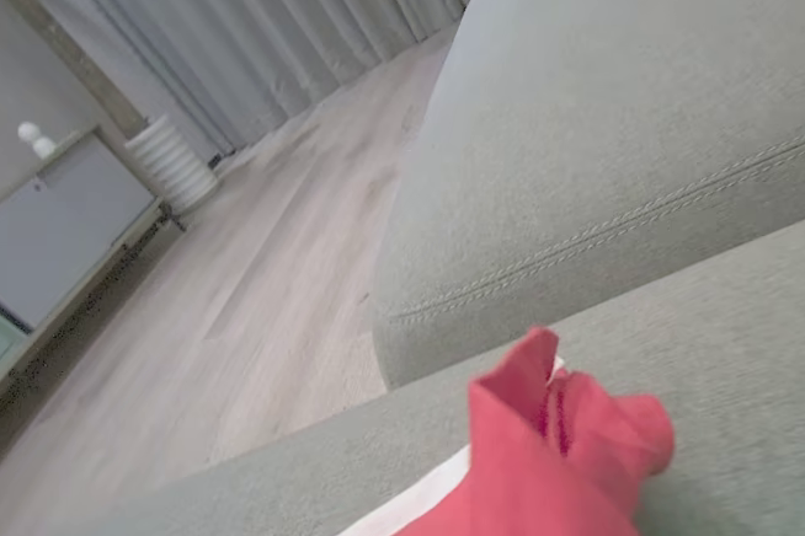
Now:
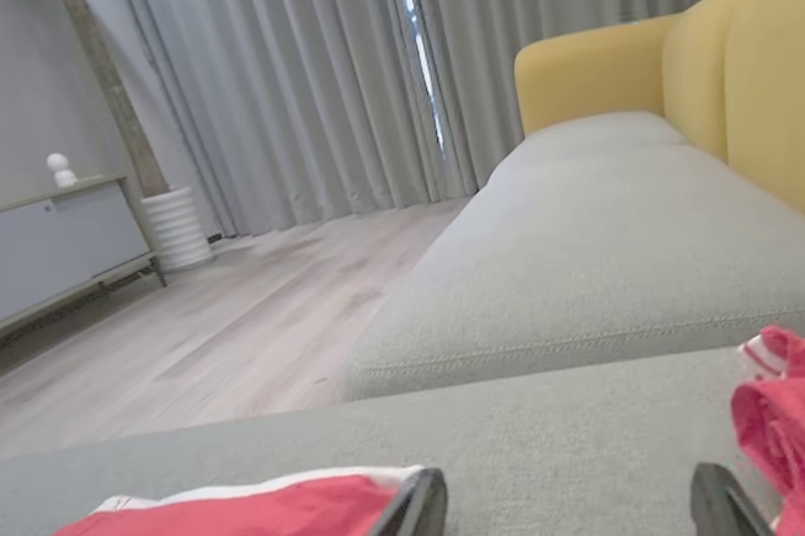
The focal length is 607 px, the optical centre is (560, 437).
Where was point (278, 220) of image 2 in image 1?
[268, 120]
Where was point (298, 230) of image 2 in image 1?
[291, 124]
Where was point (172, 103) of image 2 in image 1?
[116, 23]
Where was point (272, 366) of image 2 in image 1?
[310, 294]
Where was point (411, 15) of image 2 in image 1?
out of view
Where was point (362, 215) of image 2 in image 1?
[350, 84]
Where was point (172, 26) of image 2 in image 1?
out of view
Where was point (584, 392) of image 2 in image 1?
[803, 331]
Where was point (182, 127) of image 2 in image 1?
[136, 46]
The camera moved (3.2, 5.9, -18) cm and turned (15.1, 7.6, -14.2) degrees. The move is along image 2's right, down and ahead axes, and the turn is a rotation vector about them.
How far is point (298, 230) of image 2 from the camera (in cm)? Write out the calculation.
Same point in image 1: (291, 124)
Lens distortion: small
Corrected for the turn = (291, 124) rotated by (-15.1, -7.6, 14.2) degrees = (289, 232)
Disparity in x = 289 - 298 = -9 px, too small to triangulate
Depth: about 340.6 cm
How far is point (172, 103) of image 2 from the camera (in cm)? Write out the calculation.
Same point in image 1: (116, 23)
Lens distortion: too large to triangulate
Depth: about 324.6 cm
